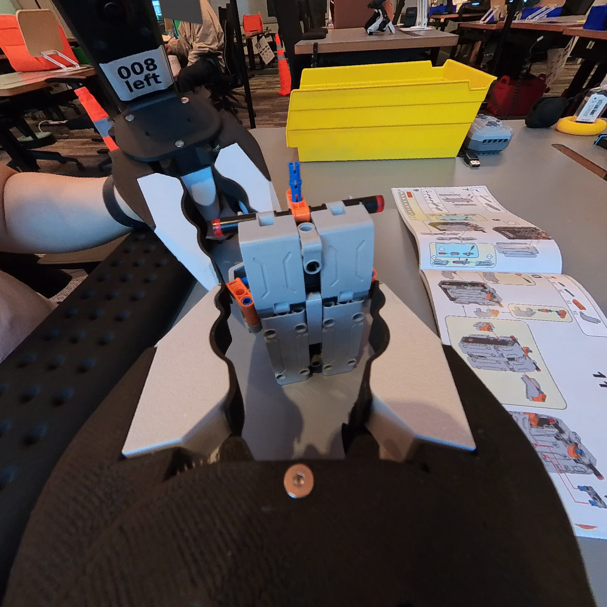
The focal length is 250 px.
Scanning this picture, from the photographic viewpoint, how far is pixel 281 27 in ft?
4.903

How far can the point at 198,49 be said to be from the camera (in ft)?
8.467

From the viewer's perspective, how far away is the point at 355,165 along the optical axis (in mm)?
430

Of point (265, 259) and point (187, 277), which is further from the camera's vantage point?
point (187, 277)

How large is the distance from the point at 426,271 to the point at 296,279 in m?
0.173

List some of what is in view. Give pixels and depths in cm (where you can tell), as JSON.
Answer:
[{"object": "yellow bin", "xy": [377, 131], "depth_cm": 40.1}, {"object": "orange connectors", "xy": [243, 295]}, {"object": "model", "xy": [305, 295], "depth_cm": 11.9}, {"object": "black perforated mat", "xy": [82, 312], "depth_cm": 20.6}, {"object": "open instruction booklet", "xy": [492, 295], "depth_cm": 21.1}]

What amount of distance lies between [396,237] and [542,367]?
173 mm

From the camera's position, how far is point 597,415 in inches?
6.01

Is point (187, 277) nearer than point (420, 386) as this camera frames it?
No

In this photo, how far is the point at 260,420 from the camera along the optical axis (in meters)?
0.163

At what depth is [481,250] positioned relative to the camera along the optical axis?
24.1 centimetres

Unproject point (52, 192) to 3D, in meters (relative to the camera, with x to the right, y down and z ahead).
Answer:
(-0.278, -0.123, 0.282)

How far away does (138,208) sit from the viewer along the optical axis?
0.527ft

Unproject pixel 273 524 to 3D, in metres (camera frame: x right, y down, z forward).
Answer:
(-0.005, 0.039, 0.044)

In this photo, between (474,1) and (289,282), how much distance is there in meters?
7.139

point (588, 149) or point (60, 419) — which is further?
point (588, 149)

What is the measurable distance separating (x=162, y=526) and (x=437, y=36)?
1832mm

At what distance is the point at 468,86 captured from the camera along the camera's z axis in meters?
0.348
